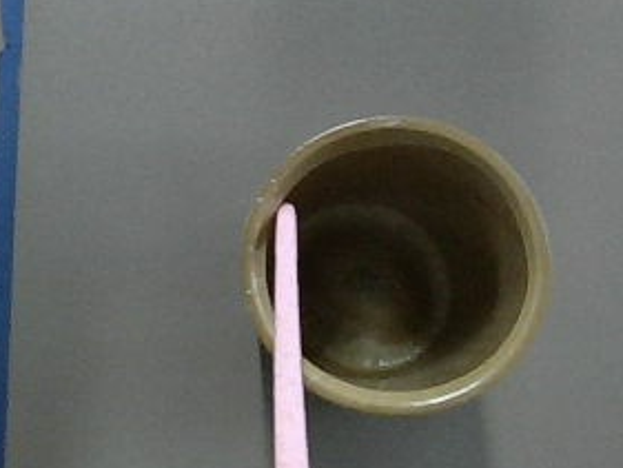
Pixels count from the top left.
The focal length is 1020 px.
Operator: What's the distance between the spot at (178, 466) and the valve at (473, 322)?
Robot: not visible
Operator: Is there a brown cup in this image?
Robot: yes
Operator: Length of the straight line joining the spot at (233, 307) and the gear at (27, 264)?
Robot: not in the image
Operator: If I'm looking through this camera, how far away is the spot at (466, 382)?
Robot: about 29.4 centimetres
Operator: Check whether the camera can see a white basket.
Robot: no
